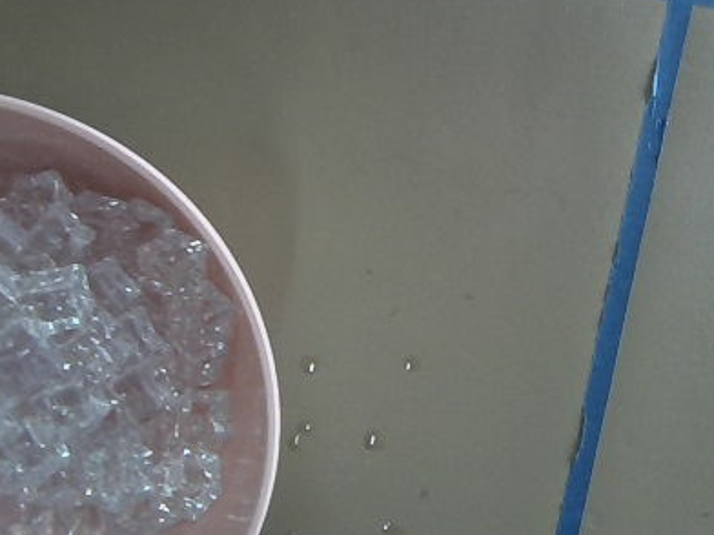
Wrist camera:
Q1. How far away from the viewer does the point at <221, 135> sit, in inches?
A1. 13.4

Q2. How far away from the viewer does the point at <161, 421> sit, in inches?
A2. 12.4

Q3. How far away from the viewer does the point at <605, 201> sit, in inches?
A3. 13.8

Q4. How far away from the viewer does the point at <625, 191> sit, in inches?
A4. 13.8

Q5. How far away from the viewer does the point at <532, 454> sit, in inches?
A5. 14.7

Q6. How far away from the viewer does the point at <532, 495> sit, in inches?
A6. 14.9

